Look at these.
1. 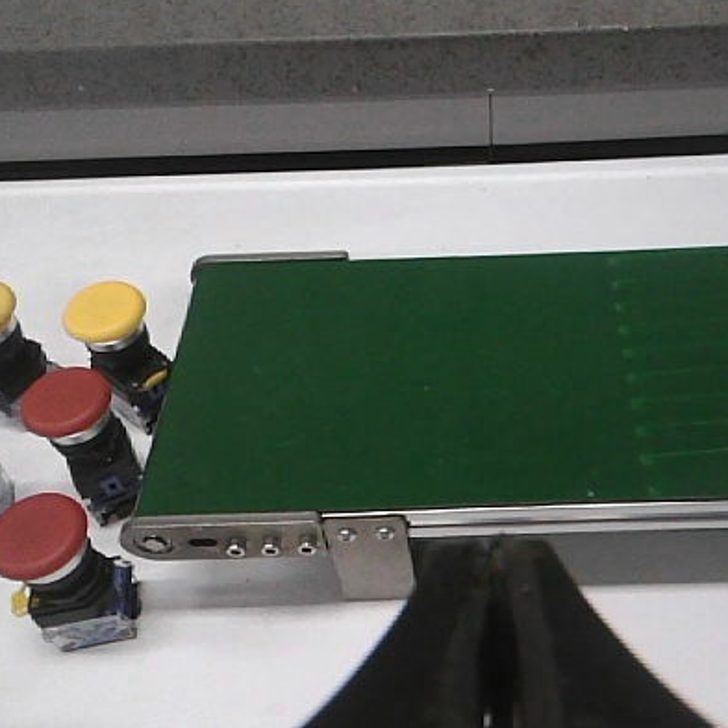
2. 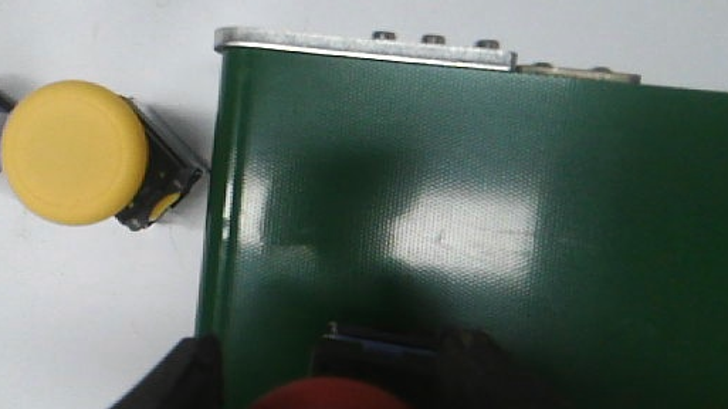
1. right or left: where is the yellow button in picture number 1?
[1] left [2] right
1
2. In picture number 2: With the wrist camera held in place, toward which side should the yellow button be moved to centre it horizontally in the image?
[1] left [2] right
2
